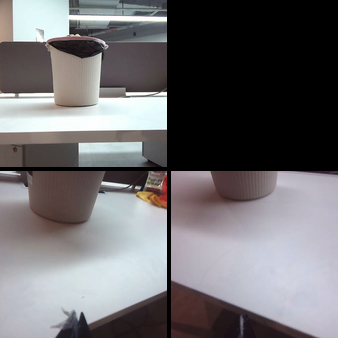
Prompt: camera distance: the point at [156, 265] less than the point at [107, 211]? Answer yes or no.
Response: Yes.

Prompt: Tell me the depth offset from the point at [0, 241] to the can at [63, 195]. Report lengths in mm.
Response: 62 millimetres.

Prompt: Which is the closer of the two, the point at [134, 183] or the point at [134, 252]?
Response: The point at [134, 252].

Prompt: Depth reading at the point at [2, 195], in mm?
Response: 503 millimetres.

Prompt: Depth to the point at [38, 281], please. Report lengths in mm.
Response: 270 millimetres.

